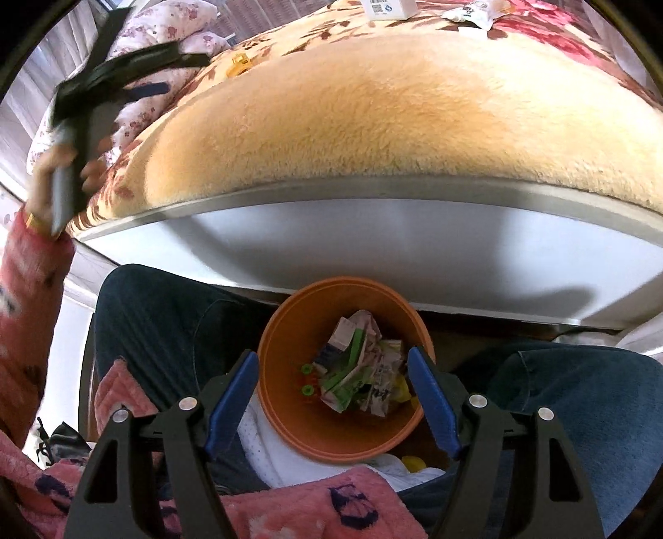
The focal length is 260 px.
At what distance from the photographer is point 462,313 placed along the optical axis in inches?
17.20

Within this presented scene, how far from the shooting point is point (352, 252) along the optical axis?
323 millimetres

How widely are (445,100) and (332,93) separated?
6.1 centimetres

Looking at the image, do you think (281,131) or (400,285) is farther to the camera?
(400,285)

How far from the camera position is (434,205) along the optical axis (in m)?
0.190

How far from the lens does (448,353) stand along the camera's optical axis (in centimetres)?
48.0

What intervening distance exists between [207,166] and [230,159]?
0.087 ft

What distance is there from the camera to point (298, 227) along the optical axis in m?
0.287

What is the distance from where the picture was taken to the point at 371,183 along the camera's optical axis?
0.514 feet

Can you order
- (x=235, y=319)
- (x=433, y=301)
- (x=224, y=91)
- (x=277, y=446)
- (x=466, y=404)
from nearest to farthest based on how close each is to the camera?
(x=466, y=404) < (x=224, y=91) < (x=277, y=446) < (x=235, y=319) < (x=433, y=301)

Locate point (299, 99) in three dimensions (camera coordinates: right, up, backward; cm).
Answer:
(-2.0, 11.0, -11.8)

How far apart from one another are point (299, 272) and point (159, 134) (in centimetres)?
31.6

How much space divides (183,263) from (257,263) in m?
0.257

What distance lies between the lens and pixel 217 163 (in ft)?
0.517

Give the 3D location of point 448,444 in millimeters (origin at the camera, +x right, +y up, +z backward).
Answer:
(35, -49, -62)

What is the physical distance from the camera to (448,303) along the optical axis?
42.0cm

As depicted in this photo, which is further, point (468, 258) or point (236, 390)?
point (468, 258)

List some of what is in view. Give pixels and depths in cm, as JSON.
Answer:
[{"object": "orange bin", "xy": [286, 331], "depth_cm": 37.7}]
